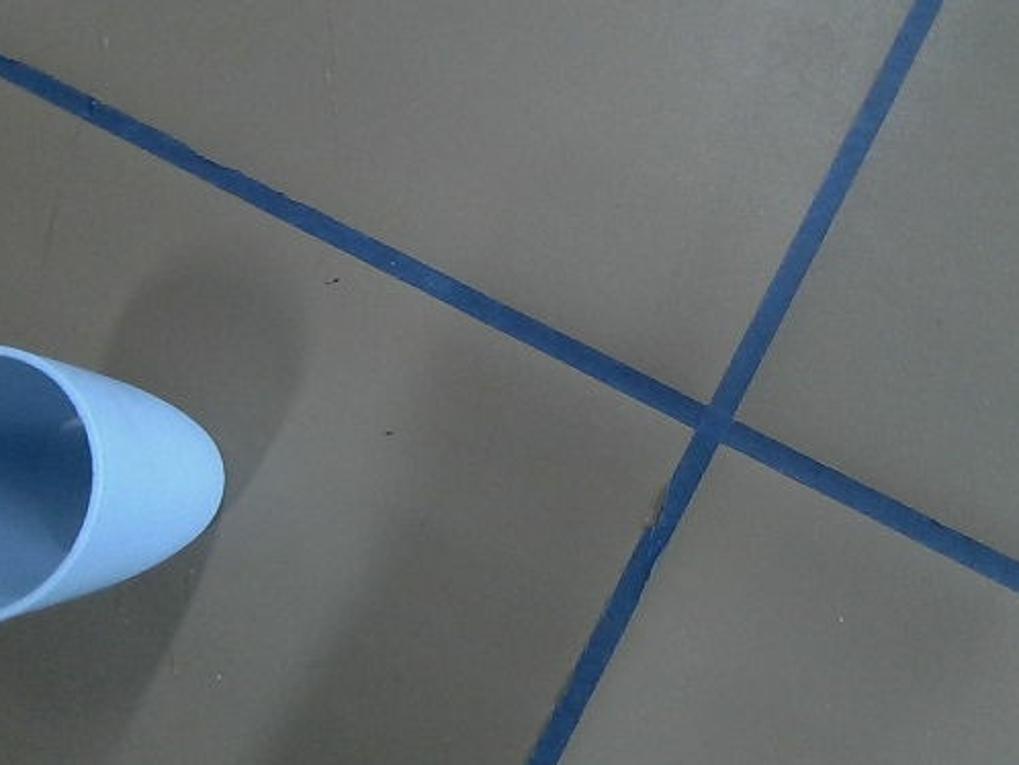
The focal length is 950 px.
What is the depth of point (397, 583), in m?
0.356
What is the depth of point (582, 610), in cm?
35.0
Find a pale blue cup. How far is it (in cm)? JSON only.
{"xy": [72, 481], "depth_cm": 36.2}
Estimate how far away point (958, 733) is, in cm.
33.4
